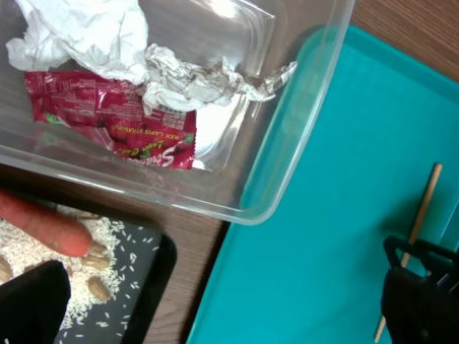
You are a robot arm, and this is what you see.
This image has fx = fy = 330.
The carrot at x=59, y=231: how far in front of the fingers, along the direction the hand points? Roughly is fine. 0.14 m
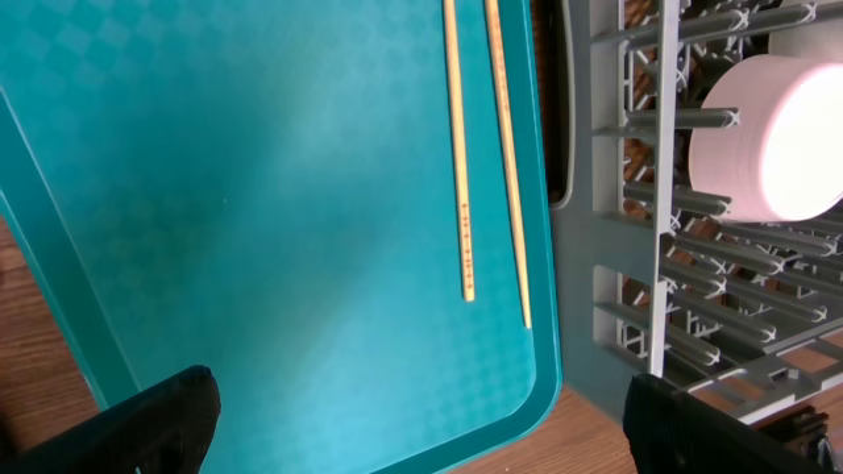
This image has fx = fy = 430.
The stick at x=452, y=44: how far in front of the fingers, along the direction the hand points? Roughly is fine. 0.22 m
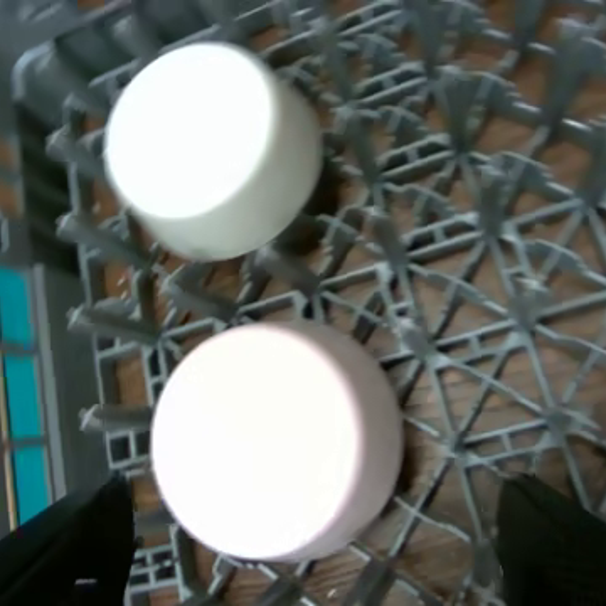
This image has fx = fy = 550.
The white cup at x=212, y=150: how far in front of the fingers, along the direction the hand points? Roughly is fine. 0.20 m
